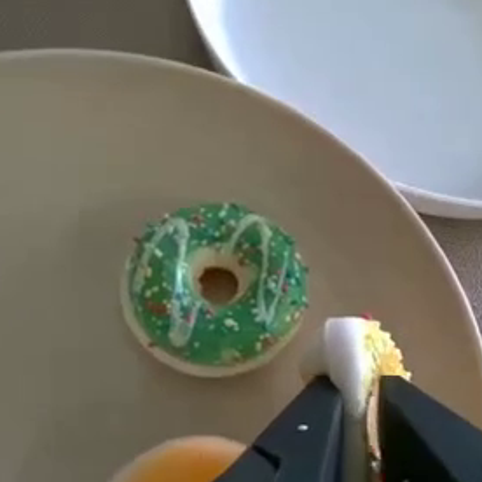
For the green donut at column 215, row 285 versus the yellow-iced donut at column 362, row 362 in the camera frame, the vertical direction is up.
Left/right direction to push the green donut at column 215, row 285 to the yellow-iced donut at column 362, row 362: right.
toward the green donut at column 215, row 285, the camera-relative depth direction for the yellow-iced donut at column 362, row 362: farther
